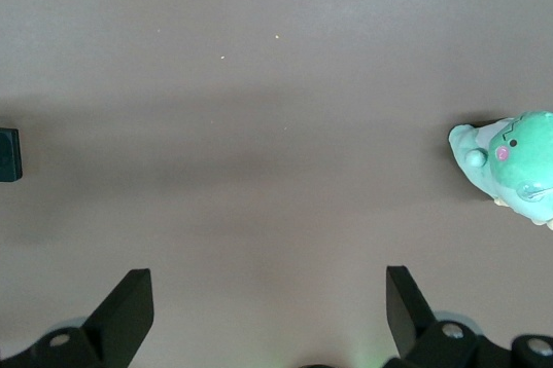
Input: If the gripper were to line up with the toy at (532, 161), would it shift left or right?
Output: Right
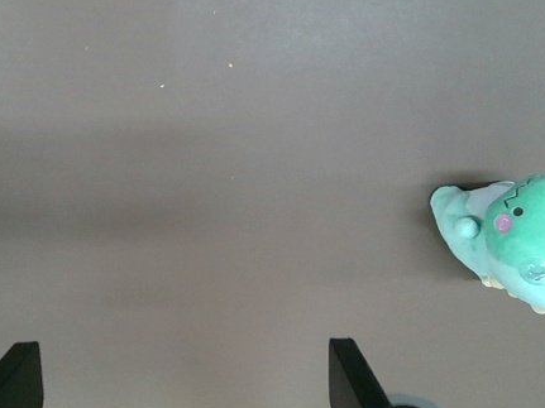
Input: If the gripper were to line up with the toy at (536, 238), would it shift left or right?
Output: Right
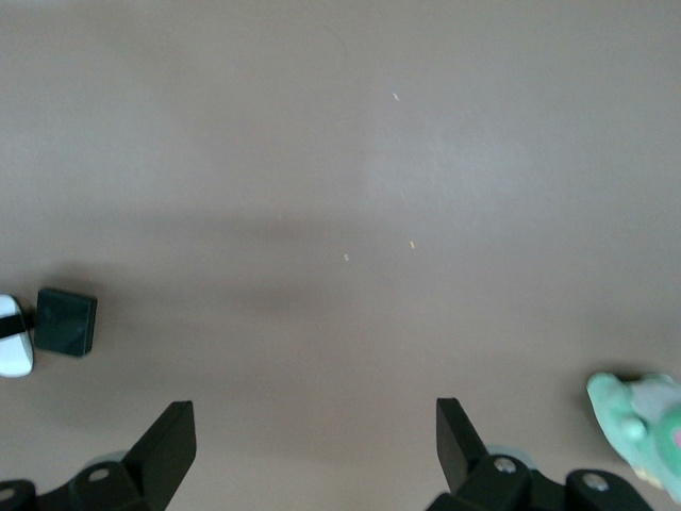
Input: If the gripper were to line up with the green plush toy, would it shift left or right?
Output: Right
